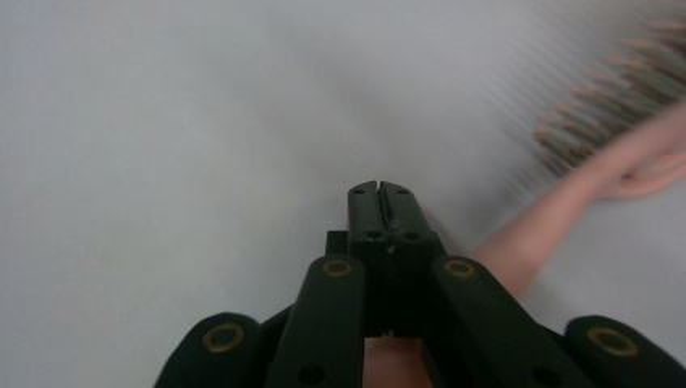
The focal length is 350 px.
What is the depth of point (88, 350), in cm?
10.3
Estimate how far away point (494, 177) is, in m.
0.122
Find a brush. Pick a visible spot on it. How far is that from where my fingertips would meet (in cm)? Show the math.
Where the fingertips would meet: pixel (370, 220), depth ≈ 11.2 cm
Brush: pixel (614, 133), depth ≈ 10.7 cm
Ahead = object depth - fingertip depth = 10.7 - 11.2 = -0.5 cm
Right of the fingertips ≈ 7.5 cm
Down from the fingertips ≈ -2.7 cm
Distance = √(ahead² + right² + down²) = √((-0.5)² + 7.5² + (-2.7)²) = 8.0 cm
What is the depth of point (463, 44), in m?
0.135
